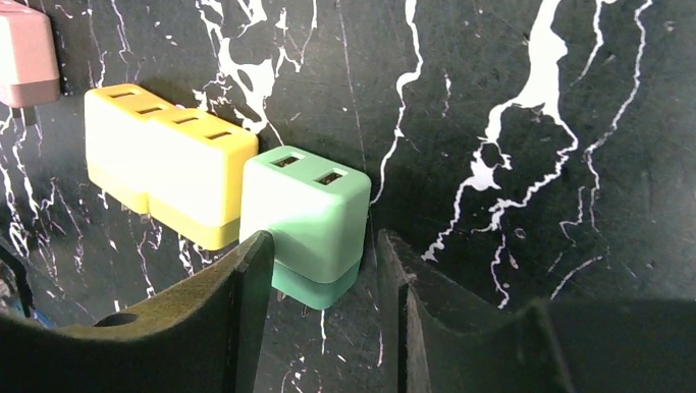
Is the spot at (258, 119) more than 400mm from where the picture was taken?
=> no
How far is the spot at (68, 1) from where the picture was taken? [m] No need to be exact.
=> 0.21
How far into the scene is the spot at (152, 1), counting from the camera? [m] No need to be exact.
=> 0.18
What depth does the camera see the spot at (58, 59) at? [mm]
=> 230
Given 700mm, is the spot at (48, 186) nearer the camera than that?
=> yes
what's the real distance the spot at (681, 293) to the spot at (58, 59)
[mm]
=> 284
